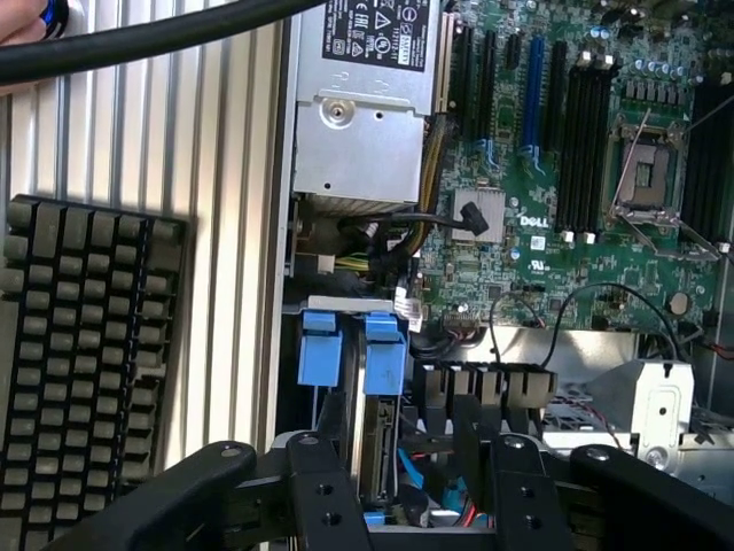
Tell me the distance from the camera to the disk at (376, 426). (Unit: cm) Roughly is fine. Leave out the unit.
25
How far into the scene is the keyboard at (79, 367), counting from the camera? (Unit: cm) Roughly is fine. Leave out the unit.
34
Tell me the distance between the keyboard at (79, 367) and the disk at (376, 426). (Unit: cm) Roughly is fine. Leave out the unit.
24
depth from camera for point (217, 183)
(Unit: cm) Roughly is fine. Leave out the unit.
37
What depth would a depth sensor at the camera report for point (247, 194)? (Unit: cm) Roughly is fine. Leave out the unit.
38
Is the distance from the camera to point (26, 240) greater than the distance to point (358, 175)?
Yes.
